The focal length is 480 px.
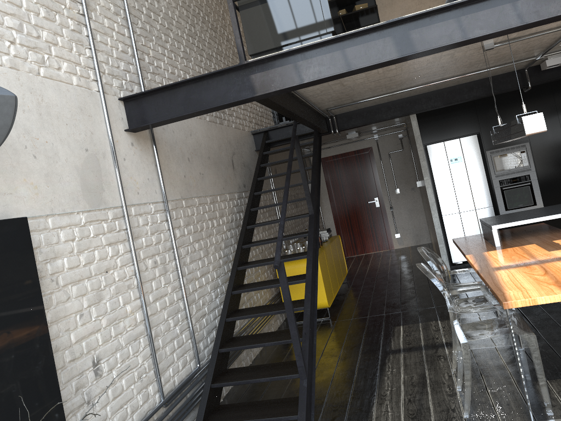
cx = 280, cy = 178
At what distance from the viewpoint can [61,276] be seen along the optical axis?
101 inches

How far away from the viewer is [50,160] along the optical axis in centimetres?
266

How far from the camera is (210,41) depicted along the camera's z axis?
5738mm

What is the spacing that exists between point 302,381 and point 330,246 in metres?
3.73

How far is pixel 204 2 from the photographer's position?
5850 millimetres

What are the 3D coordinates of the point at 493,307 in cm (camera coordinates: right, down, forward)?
(126, 77, 288)

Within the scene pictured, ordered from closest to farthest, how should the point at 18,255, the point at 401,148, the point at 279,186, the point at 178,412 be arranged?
the point at 18,255 → the point at 178,412 → the point at 279,186 → the point at 401,148

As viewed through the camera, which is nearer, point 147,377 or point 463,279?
point 147,377

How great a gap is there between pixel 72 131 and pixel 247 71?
1.19 metres

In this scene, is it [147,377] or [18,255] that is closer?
[18,255]

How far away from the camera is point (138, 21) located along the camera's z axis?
13.4 feet

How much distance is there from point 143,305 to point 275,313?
3.57 ft

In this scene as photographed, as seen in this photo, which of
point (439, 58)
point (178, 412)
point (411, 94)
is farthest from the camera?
point (411, 94)

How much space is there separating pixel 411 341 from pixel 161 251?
8.18 feet

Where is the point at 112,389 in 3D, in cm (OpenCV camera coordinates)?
(-95, 120, 275)

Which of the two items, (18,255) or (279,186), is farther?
(279,186)

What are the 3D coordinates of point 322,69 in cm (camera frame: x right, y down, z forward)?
(28, -72, 318)

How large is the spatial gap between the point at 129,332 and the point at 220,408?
3.01 ft

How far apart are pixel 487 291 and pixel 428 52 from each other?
1.68 metres

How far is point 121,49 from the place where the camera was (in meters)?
3.68

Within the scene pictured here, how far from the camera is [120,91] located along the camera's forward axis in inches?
139

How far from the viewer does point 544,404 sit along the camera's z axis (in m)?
2.85

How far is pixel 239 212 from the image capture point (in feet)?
18.0
